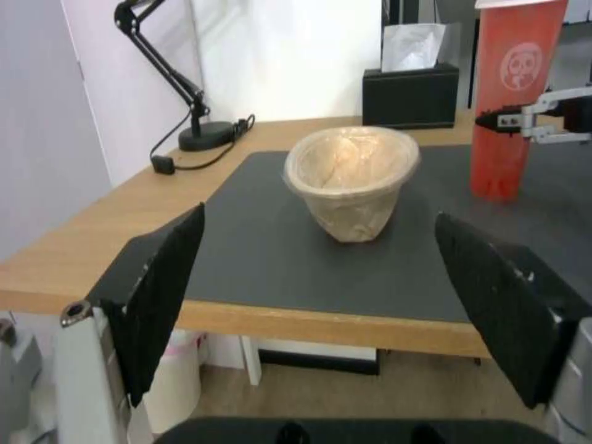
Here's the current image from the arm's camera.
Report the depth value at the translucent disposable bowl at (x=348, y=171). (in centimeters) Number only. 41.3
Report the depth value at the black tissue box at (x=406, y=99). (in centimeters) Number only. 65.5
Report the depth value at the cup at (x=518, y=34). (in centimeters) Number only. 31.8
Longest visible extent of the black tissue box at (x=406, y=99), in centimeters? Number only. 19.6
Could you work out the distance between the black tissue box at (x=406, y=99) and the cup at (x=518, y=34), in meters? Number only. 0.341
